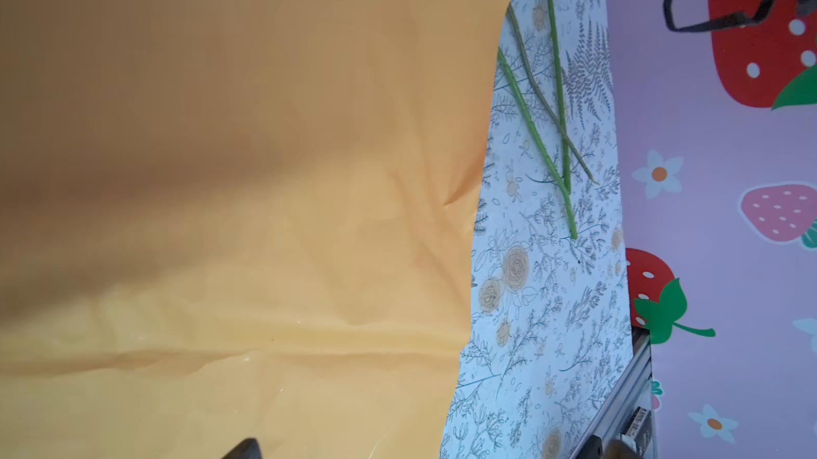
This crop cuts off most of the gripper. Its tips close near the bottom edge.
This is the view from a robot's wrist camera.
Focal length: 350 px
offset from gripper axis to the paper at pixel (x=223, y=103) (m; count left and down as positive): +0.09, -0.08
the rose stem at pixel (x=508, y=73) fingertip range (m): 0.28
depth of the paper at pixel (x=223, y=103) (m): 0.15
